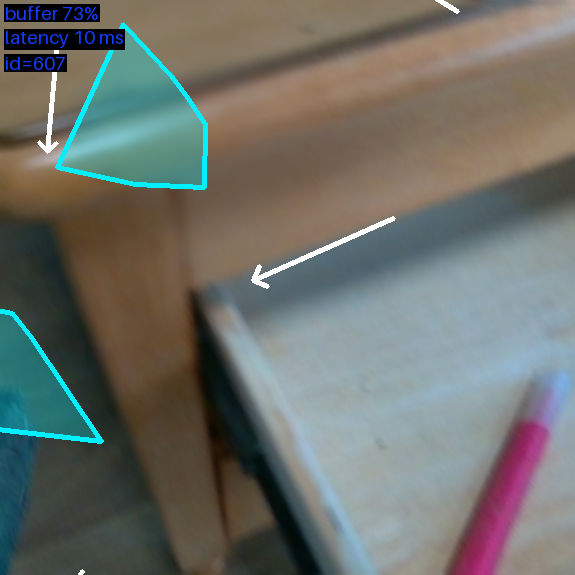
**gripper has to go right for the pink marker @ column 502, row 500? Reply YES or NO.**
YES

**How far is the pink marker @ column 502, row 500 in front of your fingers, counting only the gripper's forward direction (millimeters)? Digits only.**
144

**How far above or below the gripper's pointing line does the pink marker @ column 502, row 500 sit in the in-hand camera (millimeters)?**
down by 177

